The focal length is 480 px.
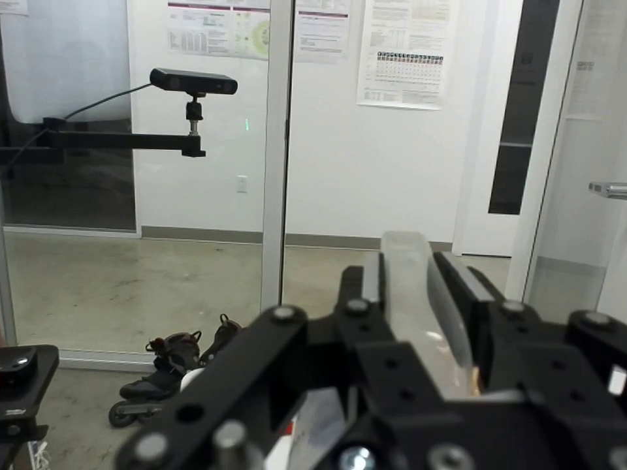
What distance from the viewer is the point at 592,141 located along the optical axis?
1.143 metres

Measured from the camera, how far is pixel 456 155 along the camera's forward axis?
290.3cm

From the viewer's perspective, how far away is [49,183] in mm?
2562

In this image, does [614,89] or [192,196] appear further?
[192,196]

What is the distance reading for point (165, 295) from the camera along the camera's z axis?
2.489 metres

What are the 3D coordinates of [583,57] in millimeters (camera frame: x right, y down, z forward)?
(694, -456, 1228)

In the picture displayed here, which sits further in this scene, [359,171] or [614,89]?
[359,171]

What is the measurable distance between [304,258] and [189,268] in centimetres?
81.7

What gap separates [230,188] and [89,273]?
1.061 m

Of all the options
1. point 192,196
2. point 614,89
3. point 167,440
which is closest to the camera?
point 167,440

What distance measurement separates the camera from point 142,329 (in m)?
2.267

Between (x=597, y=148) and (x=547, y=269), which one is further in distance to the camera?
(x=547, y=269)

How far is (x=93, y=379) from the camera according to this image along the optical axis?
206.8 centimetres

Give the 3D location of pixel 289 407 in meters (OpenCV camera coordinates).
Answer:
(-0.006, 0.043, 0.118)

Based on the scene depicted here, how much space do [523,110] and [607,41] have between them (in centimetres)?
186.6

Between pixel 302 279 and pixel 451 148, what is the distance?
120.1 cm

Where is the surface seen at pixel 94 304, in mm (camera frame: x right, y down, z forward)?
(-1101, 350, 2421)

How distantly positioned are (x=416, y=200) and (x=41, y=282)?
2.153m

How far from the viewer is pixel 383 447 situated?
0.269 feet

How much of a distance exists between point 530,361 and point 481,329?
0.108 ft

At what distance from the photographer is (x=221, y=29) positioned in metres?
1.952

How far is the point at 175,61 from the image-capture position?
2.015 metres

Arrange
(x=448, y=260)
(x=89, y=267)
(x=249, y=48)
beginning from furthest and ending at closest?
1. (x=89, y=267)
2. (x=249, y=48)
3. (x=448, y=260)
